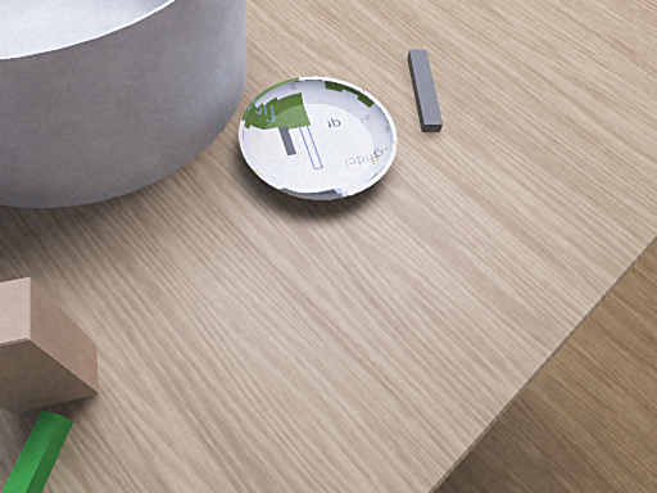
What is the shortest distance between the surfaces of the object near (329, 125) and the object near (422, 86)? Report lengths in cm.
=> 2.5
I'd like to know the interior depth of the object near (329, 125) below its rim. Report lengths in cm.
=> 1.2
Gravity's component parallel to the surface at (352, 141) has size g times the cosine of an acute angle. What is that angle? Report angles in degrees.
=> 90
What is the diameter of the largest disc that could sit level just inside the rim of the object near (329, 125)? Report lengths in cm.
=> 9.3
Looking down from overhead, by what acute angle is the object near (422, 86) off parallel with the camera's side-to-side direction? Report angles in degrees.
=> 86
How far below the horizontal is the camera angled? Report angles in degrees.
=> 61
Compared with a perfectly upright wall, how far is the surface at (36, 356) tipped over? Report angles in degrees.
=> 0
